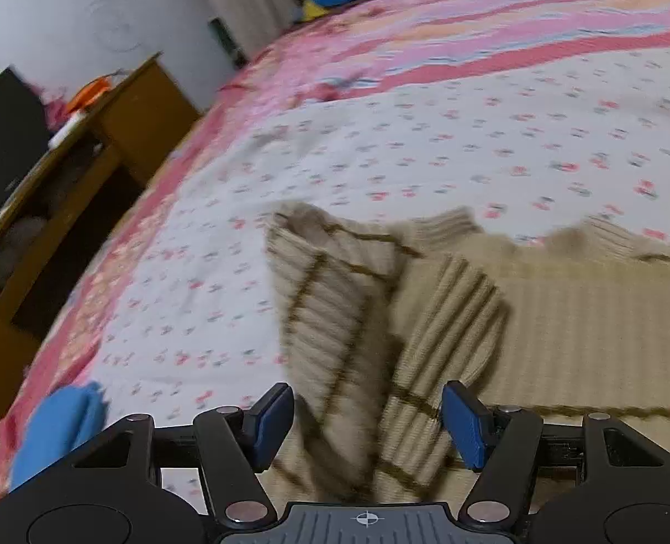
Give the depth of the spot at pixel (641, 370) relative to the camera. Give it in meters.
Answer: 0.137 m.
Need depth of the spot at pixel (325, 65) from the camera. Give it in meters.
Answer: 0.702 m.
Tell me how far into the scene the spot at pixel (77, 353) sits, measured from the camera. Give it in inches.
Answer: 20.2 in.
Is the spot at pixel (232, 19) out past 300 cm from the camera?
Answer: No.
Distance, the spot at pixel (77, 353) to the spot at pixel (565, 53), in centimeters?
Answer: 74.3 cm.
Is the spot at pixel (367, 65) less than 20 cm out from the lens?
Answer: No.
